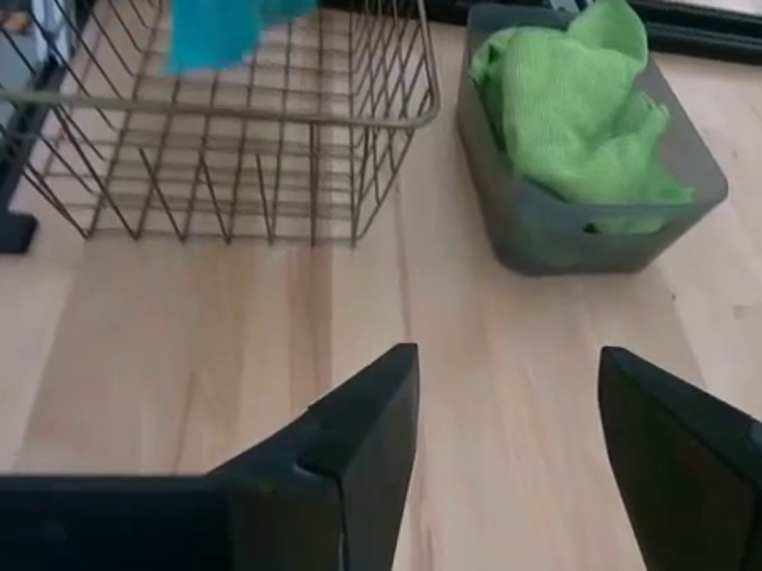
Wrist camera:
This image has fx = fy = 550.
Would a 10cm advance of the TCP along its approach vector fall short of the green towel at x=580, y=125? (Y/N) Y
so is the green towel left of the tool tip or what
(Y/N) N
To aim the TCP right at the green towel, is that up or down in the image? up
